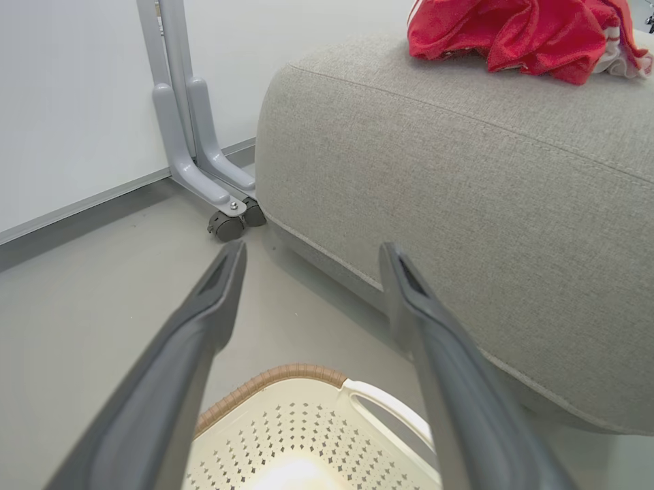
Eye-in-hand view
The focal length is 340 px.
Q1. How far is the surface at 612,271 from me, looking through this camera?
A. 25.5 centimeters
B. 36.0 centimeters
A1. A

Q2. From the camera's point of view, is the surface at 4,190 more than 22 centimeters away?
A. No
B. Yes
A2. B

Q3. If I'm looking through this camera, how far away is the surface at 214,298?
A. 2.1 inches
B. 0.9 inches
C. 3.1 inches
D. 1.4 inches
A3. C

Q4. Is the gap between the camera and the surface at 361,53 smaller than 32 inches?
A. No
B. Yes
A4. B

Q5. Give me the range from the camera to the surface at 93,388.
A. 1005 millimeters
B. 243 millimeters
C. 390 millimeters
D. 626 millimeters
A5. C

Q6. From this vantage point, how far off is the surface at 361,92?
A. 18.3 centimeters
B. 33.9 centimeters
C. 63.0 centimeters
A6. B

